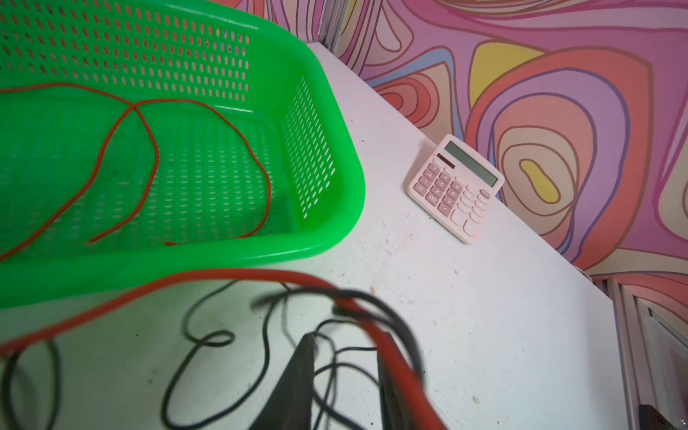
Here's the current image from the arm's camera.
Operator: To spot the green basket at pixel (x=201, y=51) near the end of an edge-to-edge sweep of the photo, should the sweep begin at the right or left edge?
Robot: right
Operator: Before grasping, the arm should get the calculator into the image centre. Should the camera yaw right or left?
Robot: right
